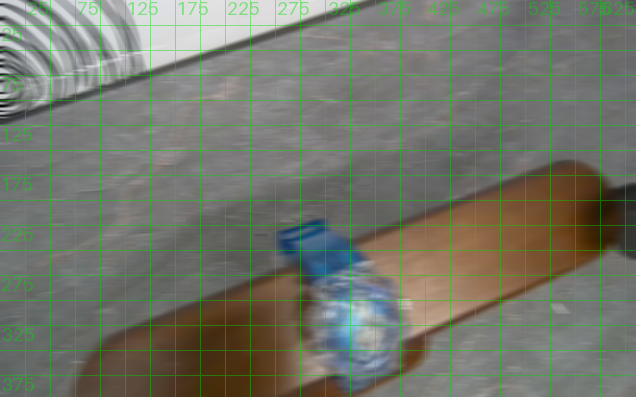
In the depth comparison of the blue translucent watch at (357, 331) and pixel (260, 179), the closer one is the blue translucent watch at (357, 331).
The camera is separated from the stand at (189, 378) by 15.2 centimeters.
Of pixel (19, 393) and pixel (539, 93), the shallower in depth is pixel (19, 393).
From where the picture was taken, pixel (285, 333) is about 16.1 centimeters away.
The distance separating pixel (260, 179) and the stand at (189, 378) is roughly 24.5 centimeters.
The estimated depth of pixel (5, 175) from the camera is 37.8 centimeters.
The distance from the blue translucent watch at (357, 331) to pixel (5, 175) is 39.4 centimeters.
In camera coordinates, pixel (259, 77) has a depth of 45.3 centimeters.
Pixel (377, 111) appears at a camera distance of 43.3 centimeters.
